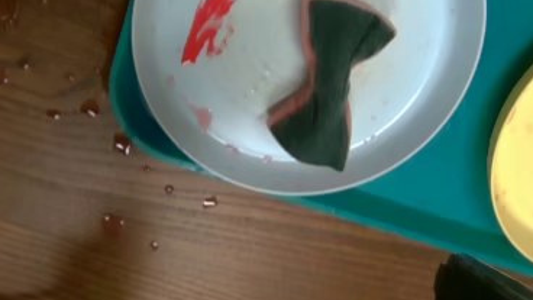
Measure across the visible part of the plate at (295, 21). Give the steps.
Real size ≈ 18.7 cm
Endpoints: (132, 21), (484, 21)
Apparent size = 484 − 132 = 352 px
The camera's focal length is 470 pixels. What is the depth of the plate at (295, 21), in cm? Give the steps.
Depth = focal length × real size / apparent size = 470 × 18.7 / 352 = 25.0 cm
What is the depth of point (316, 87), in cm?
25.4
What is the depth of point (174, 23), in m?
0.27
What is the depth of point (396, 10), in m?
0.26
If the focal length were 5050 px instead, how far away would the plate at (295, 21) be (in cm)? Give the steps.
Depth = focal length × real size / apparent size = 5050 × 18.7 / 352 = 268.3 cm
